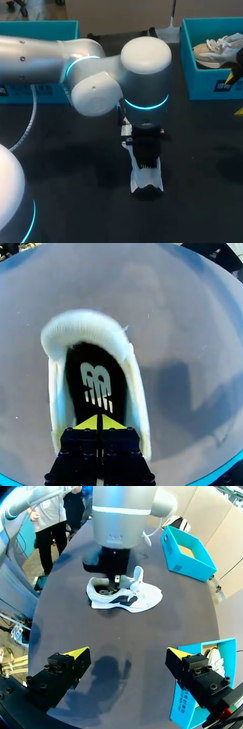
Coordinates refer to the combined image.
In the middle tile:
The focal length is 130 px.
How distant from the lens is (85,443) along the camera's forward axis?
6.4cm

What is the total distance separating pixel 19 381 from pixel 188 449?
344mm

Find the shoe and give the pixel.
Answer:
(89,331)

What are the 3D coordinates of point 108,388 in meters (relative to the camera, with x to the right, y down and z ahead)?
(-0.012, 0.023, 0.120)

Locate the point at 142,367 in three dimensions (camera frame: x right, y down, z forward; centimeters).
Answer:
(3.0, 0.4, 17.9)

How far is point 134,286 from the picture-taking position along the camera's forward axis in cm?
17.9

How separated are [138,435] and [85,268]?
247 millimetres

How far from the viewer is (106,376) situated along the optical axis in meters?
0.12

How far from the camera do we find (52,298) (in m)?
0.16

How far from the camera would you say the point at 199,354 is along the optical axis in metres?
0.19

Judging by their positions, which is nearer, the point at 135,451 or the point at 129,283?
the point at 135,451

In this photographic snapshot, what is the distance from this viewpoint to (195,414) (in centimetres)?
19.1

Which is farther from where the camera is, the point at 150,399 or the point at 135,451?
the point at 150,399

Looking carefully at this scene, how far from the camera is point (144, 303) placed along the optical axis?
181 millimetres

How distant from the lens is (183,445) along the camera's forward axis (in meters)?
0.19

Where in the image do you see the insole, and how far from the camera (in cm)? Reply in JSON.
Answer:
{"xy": [96, 381], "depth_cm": 11.7}

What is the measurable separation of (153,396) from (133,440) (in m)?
0.12

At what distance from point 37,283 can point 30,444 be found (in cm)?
30.4
